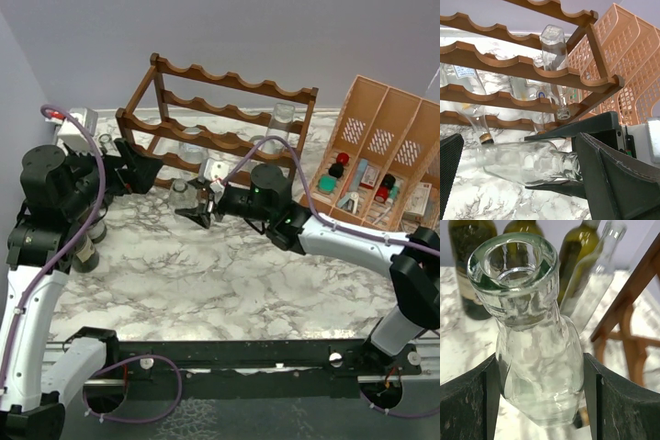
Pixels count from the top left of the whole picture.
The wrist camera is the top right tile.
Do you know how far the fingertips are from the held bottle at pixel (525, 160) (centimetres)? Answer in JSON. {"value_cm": 10.3}
